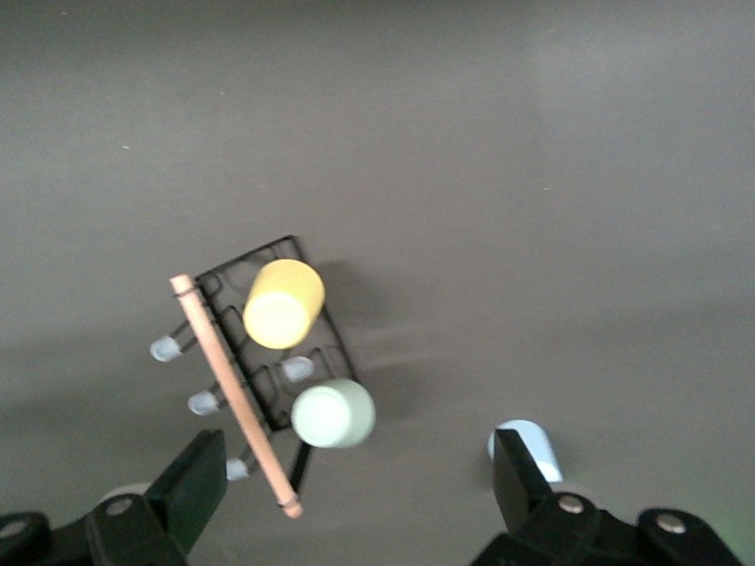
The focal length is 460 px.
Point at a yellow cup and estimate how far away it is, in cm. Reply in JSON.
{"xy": [287, 295], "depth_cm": 41.2}
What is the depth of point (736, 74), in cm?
51.2
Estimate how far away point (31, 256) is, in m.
0.554
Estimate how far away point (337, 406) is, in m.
0.436
